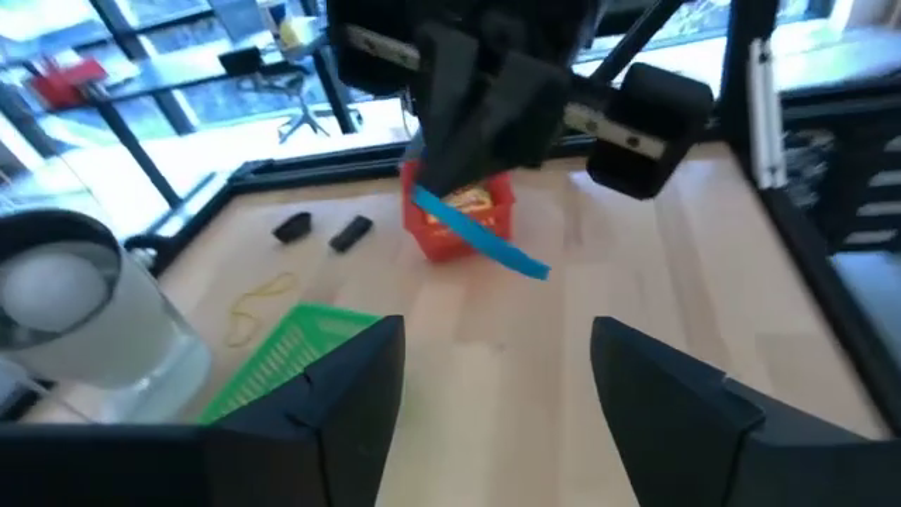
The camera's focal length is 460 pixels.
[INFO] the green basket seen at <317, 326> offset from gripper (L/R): 13 centimetres left
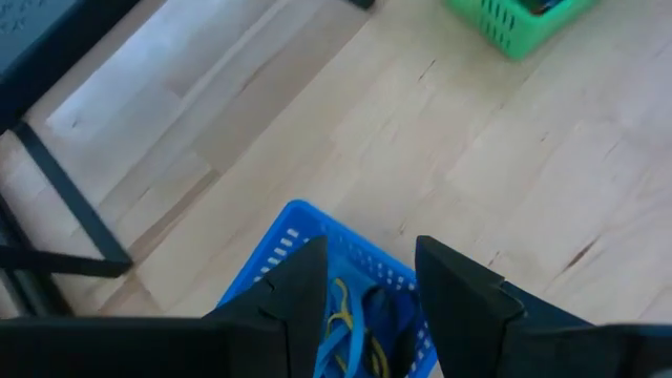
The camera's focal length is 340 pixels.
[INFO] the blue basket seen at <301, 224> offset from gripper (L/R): 3 centimetres left
